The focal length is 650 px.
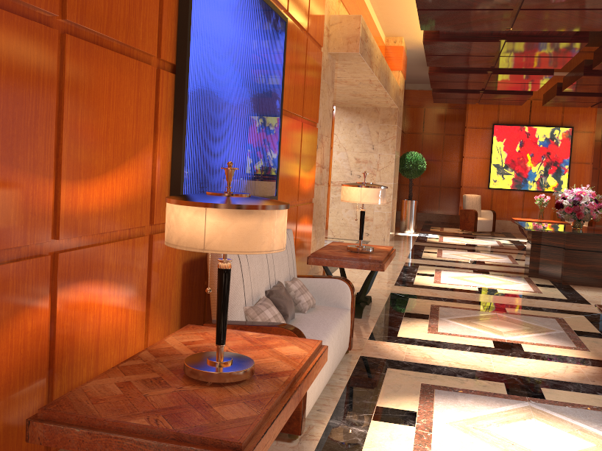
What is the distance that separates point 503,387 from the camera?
449cm

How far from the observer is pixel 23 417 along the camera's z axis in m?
2.26

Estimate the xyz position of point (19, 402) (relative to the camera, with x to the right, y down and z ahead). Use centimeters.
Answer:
(-97, 61, 223)

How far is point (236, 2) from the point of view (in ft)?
12.9

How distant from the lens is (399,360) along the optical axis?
16.3 feet

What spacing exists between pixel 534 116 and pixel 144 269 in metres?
16.0

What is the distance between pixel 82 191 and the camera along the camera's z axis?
2.50 metres

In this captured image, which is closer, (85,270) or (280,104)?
(85,270)

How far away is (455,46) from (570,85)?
4.38 metres

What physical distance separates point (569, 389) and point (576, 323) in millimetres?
2349

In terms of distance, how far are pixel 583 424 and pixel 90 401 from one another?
299 centimetres

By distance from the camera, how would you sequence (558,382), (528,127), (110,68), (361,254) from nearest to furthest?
(110,68)
(558,382)
(361,254)
(528,127)

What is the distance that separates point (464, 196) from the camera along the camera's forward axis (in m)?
17.1

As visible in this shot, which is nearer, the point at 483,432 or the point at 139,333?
the point at 139,333

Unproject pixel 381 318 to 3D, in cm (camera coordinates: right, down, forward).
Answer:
(78, 90, 636)

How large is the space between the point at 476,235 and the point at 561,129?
3826 mm

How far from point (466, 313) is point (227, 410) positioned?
5.11m

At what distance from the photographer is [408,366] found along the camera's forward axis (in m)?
4.84

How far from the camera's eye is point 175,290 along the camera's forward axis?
137 inches

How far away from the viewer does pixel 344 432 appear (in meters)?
3.54

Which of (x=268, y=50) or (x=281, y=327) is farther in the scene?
(x=268, y=50)

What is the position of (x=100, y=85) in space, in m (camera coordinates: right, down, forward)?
(-0.80, -0.56, 2.57)

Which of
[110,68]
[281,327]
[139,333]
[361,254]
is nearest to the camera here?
[110,68]
